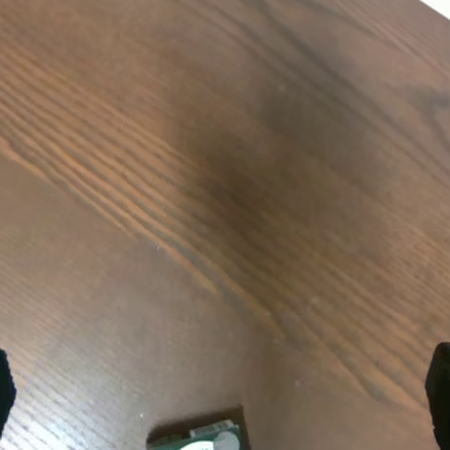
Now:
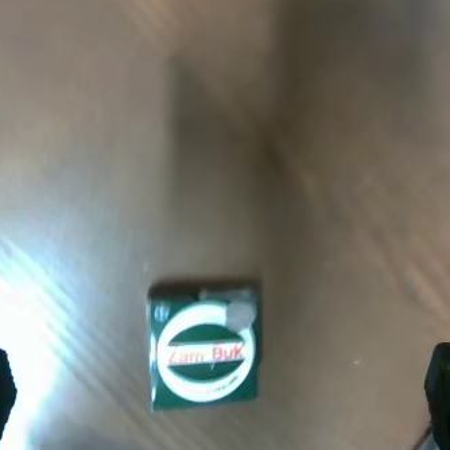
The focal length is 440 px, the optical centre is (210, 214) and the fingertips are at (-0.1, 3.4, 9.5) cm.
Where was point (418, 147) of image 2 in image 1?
[352, 263]
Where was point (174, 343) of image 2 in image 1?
out of view
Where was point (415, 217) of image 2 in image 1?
[363, 323]
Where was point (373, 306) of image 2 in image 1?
[347, 412]
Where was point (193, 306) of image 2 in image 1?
[185, 446]
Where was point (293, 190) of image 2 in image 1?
[253, 324]
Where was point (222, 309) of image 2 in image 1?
[210, 443]
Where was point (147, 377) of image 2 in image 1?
out of view
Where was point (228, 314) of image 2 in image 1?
[216, 448]
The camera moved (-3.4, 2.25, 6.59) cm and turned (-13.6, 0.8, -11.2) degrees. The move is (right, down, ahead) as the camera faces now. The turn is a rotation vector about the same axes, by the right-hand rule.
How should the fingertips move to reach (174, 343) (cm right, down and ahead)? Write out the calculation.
Same point in image 1: out of view, so can't triangulate
Depth by eye ≈ 24.7 cm
Right of the camera = (x - centre x) * depth / focal length = (174 - 210) * 24.7 / 440 = -2.0 cm
Down from the camera = (y - centre y) * depth / focal length = (343 - 214) * 24.7 / 440 = 7.2 cm
Offset = (right, down, depth) - fingertips = (-2.0, 7.2, 24.7) - (-0.1, 3.4, 9.5) = (-1.9, 3.8, 15.2) cm
Between the fingers? no
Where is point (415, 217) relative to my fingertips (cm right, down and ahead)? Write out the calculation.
Same point in image 1: (363, 323)
Lens distortion: small
Without the rotation = (363, 323) rotated by (13.6, -0.8, 11.2) degrees = (338, 242)
Shift in x = 338 - 415 = -77 px
Pixels from centre = 338 - 210 = 128 px
Depth = (focal length * move right - pixels from centre * move ahead) / shift = (440 * (-3.4) - 128 * 6.59) / (-77) = (-1496 - 843.52) / (-77) = -2339.52 / (-77) = 30.4 cm
Right of the camera = (x - centre x) * depth / focal length = (415 - 210) * 30.4 / 440 = 14.2 cm
Down from the camera = (y - centre y) * depth / focal length = (217 - 214) * 30.4 / 440 = 0.2 cm
Offset = (right, down, depth) - fingertips = (14.2, 0.2, 30.4) - (-0.1, 3.4, 9.5) = (14.3, -3.2, 20.9) cm
Between the fingers? no
